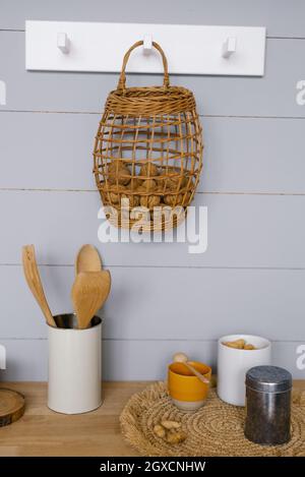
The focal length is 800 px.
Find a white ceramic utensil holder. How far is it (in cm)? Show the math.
Position in the image: (74, 366)
Edges: (74, 316), (74, 413)
Span in the image = 413 - 316 = 97 px
Real span ≈ 18.3 cm
Depth = focal length * real span / span in the image = 800 * 18.3 / 97 = 150.9 cm
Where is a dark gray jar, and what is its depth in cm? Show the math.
Position in the image: (267, 405)
Edges: (267, 443), (268, 366)
Span in the image = sqrt((268 - 267)^2 + (443 - 366)^2) = 77 px
Real span ≈ 13.5 cm
Depth = focal length * real span / span in the image = 800 * 13.5 / 77 = 140.3 cm
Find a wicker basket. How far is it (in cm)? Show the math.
Position in the image: (148, 151)
Edges: (146, 228), (153, 43)
Span in the image = sqrt((153 - 146)^2 + (228 - 43)^2) = 185 px
Real span ≈ 34.7 cm
Depth = focal length * real span / span in the image = 800 * 34.7 / 185 = 150.1 cm
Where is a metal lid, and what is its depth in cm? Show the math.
Position in the image: (268, 378)
Edges: (246, 377), (291, 380)
Span in the image = sqrt((291 - 246)^2 + (380 - 377)^2) = 45 px
Real span ≈ 7.9 cm
Depth = focal length * real span / span in the image = 800 * 7.9 / 45 = 140.4 cm
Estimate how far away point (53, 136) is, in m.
1.629
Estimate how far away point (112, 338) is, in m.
1.677
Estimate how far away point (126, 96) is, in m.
1.522
